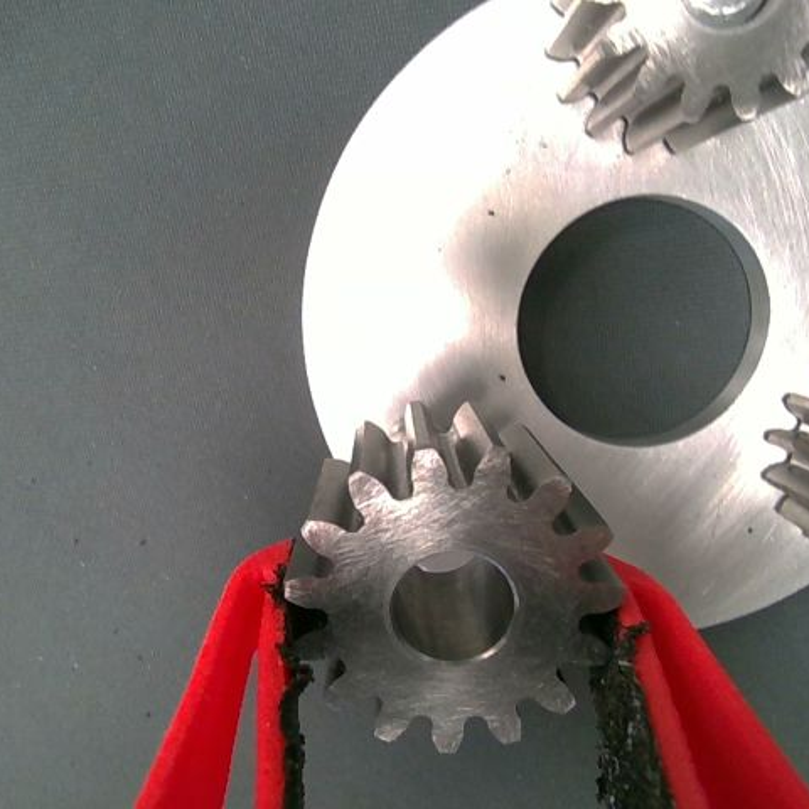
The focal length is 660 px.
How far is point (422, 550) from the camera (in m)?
0.076
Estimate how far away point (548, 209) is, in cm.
12.8
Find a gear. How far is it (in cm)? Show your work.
Location: (454, 577)
Opposite edges: (339, 673), (569, 483)
Apparent span = sqrt((569 - 339)^2 + (673 - 483)^2) = 298 px
Real span: about 3.7 cm
Distance from the camera = focal length * real span / apparent span = 660 * 3.7 / 298 = 8.2 cm
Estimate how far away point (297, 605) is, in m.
0.081
